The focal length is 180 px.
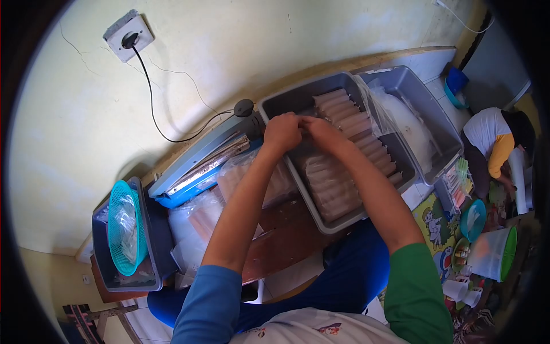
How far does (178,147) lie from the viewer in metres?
0.53

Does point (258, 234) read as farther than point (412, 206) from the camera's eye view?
No

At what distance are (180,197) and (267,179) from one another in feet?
1.10

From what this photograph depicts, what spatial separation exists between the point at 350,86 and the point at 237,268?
22.61 inches

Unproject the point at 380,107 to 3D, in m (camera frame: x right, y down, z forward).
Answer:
(0.279, -0.193, 0.388)

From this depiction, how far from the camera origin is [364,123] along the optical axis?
43.3cm

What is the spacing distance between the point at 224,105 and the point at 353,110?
0.39m

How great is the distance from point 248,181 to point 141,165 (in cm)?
45.3

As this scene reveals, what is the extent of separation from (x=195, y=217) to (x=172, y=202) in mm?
95

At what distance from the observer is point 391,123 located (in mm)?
374

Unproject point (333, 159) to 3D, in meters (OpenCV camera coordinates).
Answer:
(0.147, -0.050, 0.442)

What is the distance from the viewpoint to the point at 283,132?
362mm

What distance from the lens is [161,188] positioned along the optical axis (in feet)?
1.45

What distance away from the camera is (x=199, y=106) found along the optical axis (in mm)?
441

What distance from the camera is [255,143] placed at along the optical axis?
46.2cm

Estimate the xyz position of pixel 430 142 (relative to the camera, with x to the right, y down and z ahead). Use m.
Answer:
(0.574, -0.135, 0.462)

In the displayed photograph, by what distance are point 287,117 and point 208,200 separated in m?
0.34

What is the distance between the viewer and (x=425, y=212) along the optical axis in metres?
0.68

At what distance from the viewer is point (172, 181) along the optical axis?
0.45 metres
